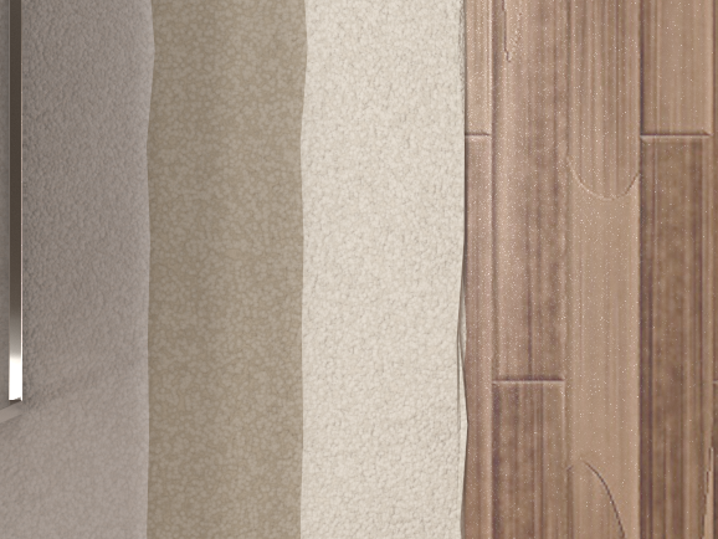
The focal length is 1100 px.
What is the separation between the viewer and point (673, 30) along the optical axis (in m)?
1.25

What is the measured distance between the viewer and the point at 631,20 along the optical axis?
1255mm

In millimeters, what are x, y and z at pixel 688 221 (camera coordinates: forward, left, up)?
(1258, -384, 56)

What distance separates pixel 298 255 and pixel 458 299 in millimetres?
193

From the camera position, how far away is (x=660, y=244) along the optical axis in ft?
4.14

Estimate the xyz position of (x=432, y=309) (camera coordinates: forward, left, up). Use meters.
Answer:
(1.27, -0.09, -0.05)

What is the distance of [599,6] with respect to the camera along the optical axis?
1257 mm

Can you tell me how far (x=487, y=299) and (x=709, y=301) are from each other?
0.26 meters

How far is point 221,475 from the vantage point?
1.31m

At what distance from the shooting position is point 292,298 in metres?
1.29

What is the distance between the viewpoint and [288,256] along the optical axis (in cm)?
129

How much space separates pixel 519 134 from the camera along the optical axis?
1.27m

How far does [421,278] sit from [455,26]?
0.30m

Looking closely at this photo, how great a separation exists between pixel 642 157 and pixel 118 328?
0.64m

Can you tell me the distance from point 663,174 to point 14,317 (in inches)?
30.3

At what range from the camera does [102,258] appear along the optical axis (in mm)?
1309

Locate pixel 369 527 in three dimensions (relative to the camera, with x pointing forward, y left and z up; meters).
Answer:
(1.29, -0.01, -0.30)

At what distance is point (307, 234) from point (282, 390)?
184 millimetres
